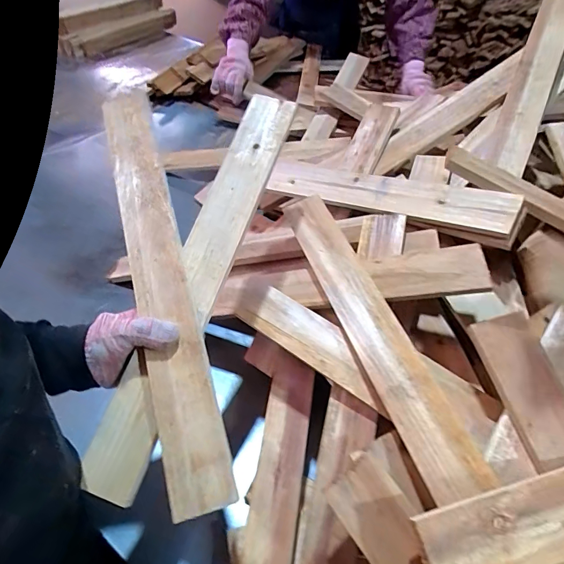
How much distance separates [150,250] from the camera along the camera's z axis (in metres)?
0.438

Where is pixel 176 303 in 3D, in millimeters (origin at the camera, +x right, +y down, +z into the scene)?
(-111, 22, 418)

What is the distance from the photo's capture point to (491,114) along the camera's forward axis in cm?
64.6

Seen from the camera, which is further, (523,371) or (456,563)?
(523,371)

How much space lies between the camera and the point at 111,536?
48.9 cm

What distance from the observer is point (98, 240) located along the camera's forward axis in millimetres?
857

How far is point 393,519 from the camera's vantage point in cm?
35.4

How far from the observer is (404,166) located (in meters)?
0.695

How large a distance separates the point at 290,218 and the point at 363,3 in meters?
1.985

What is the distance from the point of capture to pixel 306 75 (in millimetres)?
1450

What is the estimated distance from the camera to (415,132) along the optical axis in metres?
0.711

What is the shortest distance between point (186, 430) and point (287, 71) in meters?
1.446

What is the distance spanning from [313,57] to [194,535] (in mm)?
1500

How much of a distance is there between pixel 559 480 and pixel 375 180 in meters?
0.455

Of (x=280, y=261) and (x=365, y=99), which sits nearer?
(x=280, y=261)

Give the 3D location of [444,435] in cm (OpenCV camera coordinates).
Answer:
(16.0, 15.0, 39.1)

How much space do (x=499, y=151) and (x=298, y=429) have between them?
0.496 m

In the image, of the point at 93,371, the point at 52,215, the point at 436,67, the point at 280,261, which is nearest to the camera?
the point at 93,371

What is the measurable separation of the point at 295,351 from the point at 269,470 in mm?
155

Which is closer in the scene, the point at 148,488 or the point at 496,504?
the point at 496,504

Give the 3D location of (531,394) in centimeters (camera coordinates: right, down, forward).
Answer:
(24.6, 11.1, 39.4)

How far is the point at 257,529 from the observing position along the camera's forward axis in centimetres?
47.1

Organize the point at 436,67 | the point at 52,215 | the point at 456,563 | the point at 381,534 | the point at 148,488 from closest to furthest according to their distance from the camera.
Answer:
the point at 456,563 < the point at 381,534 < the point at 148,488 < the point at 52,215 < the point at 436,67
